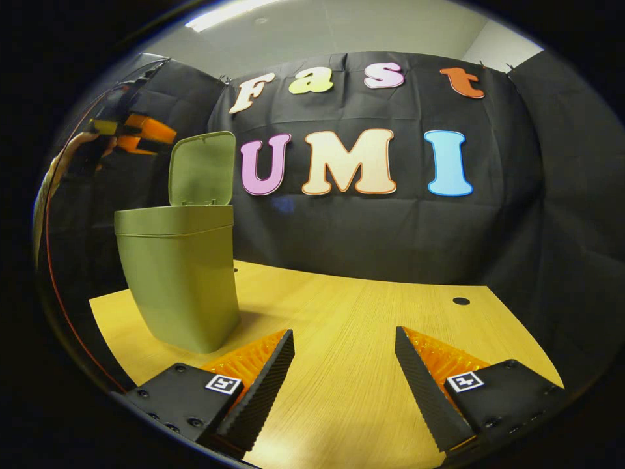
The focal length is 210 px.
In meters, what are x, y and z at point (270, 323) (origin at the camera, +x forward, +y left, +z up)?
(0.421, 0.096, -0.214)

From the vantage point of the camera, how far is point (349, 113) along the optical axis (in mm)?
713

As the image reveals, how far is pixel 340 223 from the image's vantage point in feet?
2.52

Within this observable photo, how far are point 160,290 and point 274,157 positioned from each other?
30.08 inches

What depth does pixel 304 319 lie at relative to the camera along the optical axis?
0.45m

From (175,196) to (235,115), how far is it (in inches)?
32.98

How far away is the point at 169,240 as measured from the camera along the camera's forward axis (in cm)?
24.3

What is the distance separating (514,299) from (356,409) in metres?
0.79

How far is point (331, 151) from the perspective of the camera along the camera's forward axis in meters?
0.76

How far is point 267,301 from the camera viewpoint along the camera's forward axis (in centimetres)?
54.0

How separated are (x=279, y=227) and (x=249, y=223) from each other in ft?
0.56

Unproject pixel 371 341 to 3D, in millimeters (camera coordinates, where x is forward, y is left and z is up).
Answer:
(347, -108, -227)

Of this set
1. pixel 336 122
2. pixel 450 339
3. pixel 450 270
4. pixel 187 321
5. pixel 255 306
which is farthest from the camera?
pixel 336 122

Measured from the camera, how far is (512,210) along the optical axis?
0.50 meters

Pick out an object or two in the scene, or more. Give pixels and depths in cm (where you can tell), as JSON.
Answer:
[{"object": "bin", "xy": [178, 273], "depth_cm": 25.7}, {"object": "wooden table", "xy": [345, 352], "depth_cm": 31.6}, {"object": "red cable", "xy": [50, 266]}]

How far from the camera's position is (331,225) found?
2.574 feet

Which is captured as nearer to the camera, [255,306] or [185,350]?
[185,350]

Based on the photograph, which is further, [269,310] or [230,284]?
[269,310]
